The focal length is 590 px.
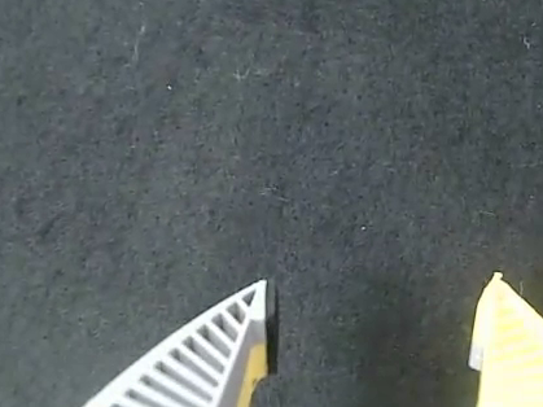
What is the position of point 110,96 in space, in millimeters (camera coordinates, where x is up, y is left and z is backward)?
(33, 49, -183)

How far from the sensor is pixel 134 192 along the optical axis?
0.175 m

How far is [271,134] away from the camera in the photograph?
17.5 centimetres

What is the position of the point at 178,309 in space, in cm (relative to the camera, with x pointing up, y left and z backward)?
(-2.9, 2.6, -16.4)

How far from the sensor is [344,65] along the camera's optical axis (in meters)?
0.178

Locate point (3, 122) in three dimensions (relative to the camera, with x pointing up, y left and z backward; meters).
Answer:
(0.025, 0.081, -0.185)

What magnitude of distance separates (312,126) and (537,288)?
0.077 metres

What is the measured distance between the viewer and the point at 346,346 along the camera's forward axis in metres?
0.157

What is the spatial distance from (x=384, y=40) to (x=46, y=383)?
0.138 m

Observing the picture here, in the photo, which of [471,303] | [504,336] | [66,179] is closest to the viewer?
[504,336]

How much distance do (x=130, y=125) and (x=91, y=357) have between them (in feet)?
0.222

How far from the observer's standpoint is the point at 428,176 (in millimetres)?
166

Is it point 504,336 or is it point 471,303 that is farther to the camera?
point 471,303

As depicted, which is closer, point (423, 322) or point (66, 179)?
point (423, 322)

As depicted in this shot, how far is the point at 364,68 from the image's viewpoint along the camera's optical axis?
0.177m

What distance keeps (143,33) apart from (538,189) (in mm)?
127

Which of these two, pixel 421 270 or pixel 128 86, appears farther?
pixel 128 86

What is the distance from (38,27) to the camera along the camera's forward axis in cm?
19.2

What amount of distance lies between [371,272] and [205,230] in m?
0.048

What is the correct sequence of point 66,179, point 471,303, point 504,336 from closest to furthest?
point 504,336 < point 471,303 < point 66,179

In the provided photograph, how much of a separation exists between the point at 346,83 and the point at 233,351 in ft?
0.326

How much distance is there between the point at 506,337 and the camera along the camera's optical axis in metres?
0.107

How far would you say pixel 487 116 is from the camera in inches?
6.66
